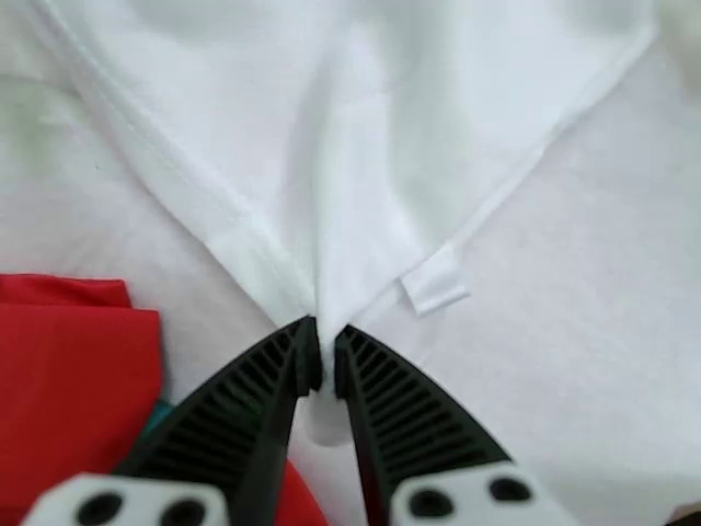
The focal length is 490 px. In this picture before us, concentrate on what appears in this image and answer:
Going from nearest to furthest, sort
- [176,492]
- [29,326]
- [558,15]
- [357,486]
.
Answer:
[176,492] < [558,15] < [29,326] < [357,486]

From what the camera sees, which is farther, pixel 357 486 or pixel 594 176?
pixel 357 486

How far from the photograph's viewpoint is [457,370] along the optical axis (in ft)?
0.561

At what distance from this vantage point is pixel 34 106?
0.524ft

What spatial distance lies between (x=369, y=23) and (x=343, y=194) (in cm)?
4.8

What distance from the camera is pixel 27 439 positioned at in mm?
145

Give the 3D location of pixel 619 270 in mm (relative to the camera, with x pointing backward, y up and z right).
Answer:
(-152, -2, 83)

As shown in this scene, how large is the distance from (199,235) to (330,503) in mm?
118

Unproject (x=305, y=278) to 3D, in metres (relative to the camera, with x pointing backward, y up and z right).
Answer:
(-0.157, -0.005, -0.014)

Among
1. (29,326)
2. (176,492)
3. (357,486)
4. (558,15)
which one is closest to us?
(176,492)

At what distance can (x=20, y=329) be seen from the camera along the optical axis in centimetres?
15.4

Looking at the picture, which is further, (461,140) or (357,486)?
(357,486)

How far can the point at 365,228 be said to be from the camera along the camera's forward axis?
151 mm

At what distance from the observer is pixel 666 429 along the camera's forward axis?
16.7cm

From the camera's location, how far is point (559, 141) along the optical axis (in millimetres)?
143

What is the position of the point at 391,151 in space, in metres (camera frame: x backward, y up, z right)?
(-0.147, 0.033, 0.012)

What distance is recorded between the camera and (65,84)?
0.156 metres

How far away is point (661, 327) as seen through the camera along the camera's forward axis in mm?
156

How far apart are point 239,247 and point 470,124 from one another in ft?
0.262

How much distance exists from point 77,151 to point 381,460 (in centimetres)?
14.1

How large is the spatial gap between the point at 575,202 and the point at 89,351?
0.520ft

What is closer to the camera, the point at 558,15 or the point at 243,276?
the point at 558,15

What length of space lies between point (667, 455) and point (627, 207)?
9.0 centimetres
